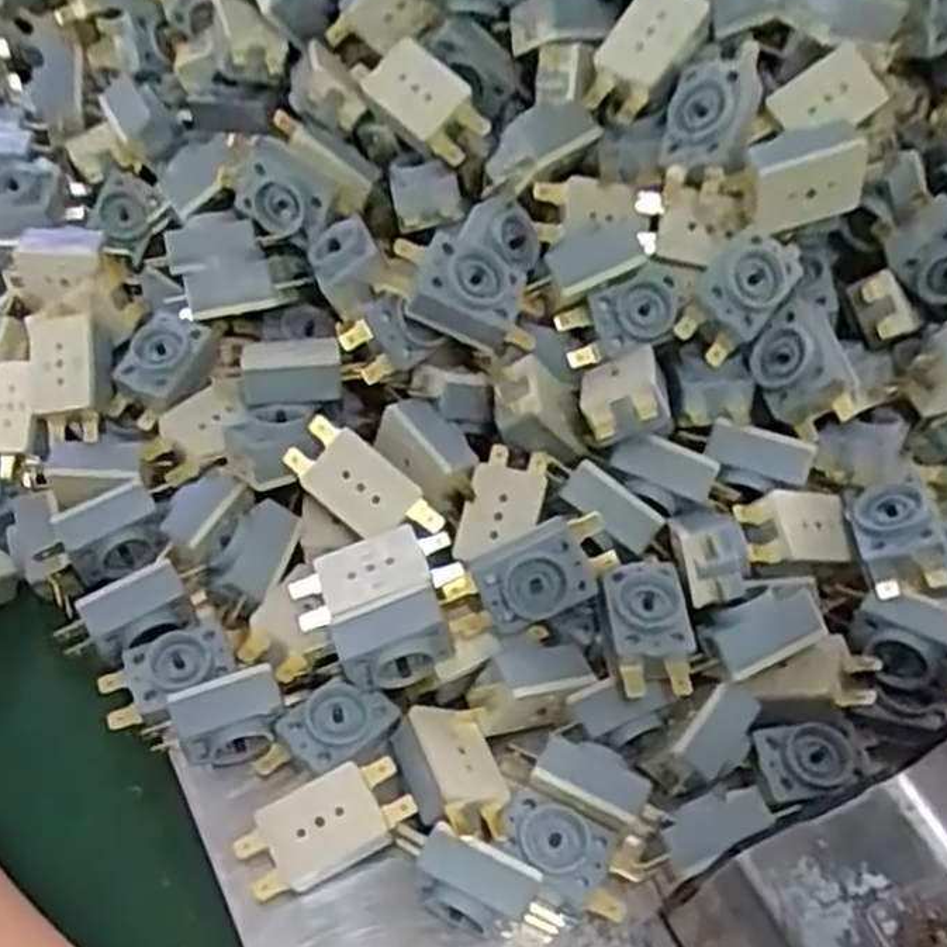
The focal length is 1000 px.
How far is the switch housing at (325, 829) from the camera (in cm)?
32.7
